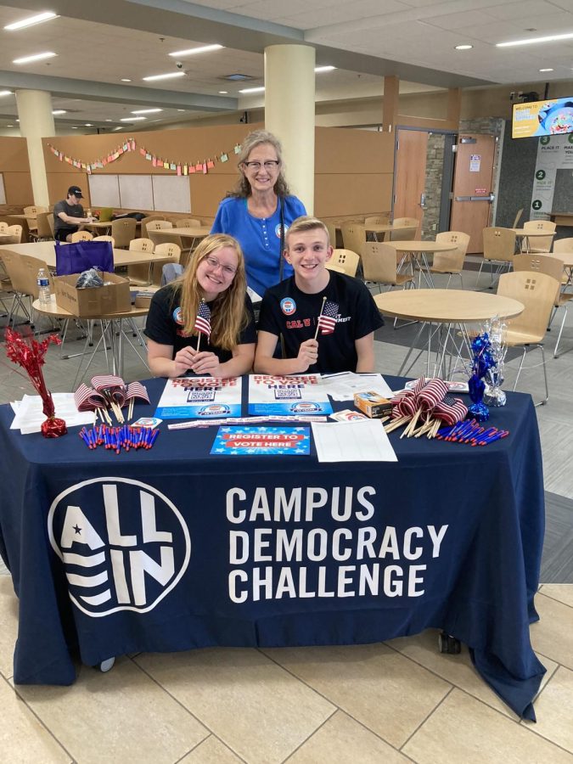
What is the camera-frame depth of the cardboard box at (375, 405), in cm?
163.4
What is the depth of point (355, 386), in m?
1.89
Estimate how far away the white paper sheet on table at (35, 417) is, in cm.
162.7
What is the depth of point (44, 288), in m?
3.60
